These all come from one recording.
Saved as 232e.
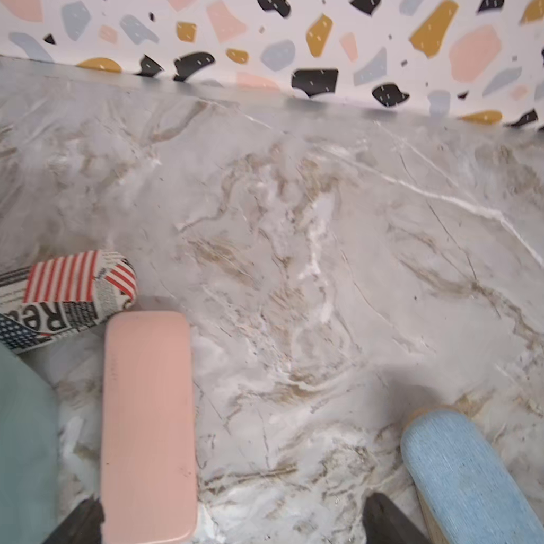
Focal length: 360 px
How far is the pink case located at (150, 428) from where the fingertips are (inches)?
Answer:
7.1 inches.
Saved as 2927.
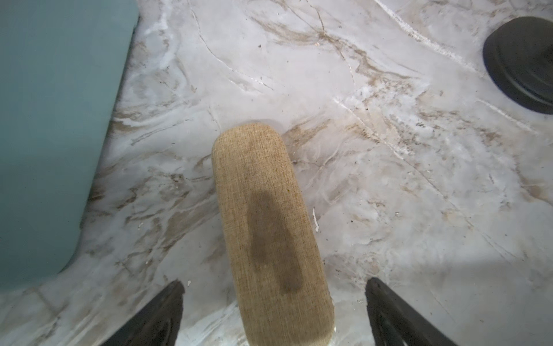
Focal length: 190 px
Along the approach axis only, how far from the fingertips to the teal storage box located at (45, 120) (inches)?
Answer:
2.4 inches.
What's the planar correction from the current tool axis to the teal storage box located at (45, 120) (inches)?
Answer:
Left 5.5 inches, up 2.6 inches.
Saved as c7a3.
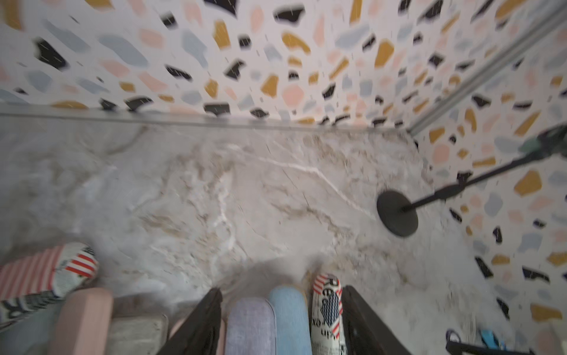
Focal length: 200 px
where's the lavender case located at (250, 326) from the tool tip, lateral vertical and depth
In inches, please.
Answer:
Left 1.4 inches, down 6.5 inches, forward 3.2 inches.
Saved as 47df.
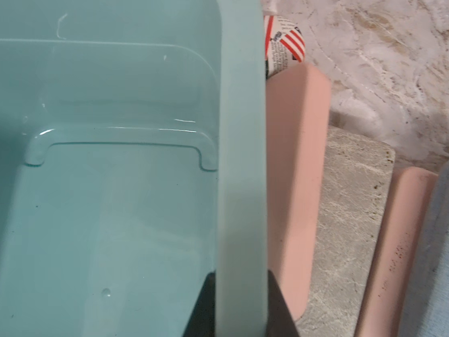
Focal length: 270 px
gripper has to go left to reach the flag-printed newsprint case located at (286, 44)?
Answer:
No.
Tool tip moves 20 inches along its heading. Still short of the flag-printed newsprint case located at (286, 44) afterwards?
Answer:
No.
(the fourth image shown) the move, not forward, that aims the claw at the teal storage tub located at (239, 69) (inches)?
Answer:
Right 0.0 inches, up 2.7 inches.
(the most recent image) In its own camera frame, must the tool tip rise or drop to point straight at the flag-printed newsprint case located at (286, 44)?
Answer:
Up.
